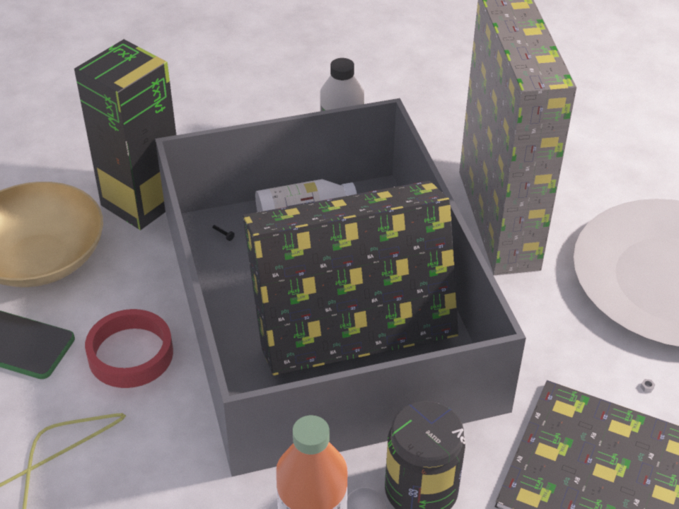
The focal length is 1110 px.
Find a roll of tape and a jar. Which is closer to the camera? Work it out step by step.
Roll of tape: at (134, 372), depth ≈ 117.1 cm
Jar: at (424, 457), depth ≈ 100.4 cm
Depths: 100.4 < 117.1
Closer: jar
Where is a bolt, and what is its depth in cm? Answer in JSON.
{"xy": [228, 235], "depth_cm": 133.5}
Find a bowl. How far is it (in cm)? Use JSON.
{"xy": [45, 232], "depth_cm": 135.0}
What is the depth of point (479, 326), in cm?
119.6
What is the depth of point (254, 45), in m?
1.641
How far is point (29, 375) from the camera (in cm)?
119.4
